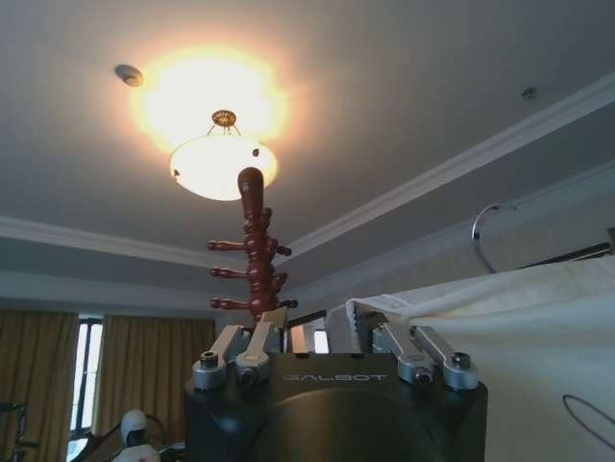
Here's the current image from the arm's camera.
[request] I'd like the distance from the camera to pixel (554, 228).
[reply] 3.23 metres from the camera.
[request] From this vantage point, how far off is pixel (203, 132)?
[reply] 2.26 metres, roughly.
[request] What's the z-distance of pixel (167, 17) from the camera?
[reply] 1.58 metres or so.
[request] How far apart are pixel (599, 147) and pixel (554, 228) in real space, point to point?
[reply] Straight line: 0.77 metres.
